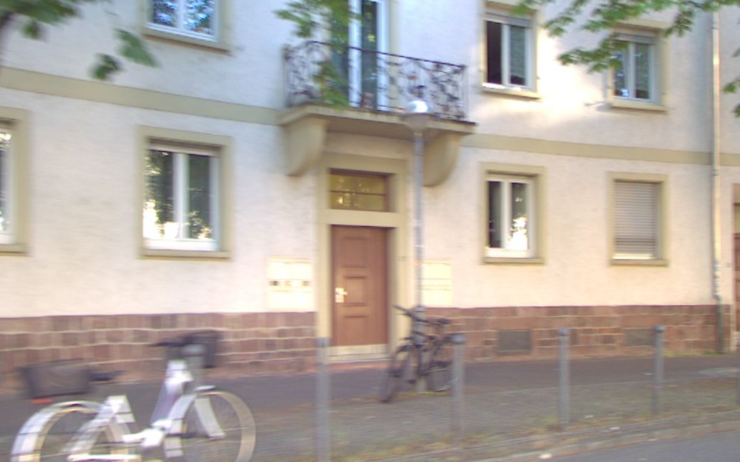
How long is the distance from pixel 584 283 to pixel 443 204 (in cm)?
345

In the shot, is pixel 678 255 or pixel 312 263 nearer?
pixel 312 263

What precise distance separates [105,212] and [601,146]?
9.65 m

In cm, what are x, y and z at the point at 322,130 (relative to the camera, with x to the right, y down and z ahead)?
(-78, -155, 1227)

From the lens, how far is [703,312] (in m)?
15.8

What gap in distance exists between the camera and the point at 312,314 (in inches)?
468

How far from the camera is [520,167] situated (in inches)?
563

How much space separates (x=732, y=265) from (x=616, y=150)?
3.57 m

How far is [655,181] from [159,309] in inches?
412

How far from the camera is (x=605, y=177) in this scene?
15.2 meters

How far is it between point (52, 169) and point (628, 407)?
772 cm

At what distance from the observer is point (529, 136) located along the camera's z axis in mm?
14486

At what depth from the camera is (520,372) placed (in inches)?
465

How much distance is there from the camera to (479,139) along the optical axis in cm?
1392

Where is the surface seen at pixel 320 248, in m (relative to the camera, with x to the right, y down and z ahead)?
(-0.80, 0.28, 12.14)

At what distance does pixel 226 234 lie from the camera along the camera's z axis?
36.6 feet

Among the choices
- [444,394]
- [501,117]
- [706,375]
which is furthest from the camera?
[501,117]

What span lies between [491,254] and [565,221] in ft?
6.17

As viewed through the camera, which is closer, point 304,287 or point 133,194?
point 133,194

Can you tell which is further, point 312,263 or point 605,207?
point 605,207

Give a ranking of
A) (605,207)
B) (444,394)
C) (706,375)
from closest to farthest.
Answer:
(444,394) → (706,375) → (605,207)

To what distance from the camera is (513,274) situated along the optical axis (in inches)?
557

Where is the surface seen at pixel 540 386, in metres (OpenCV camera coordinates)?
(2.28, 2.03, 10.32)
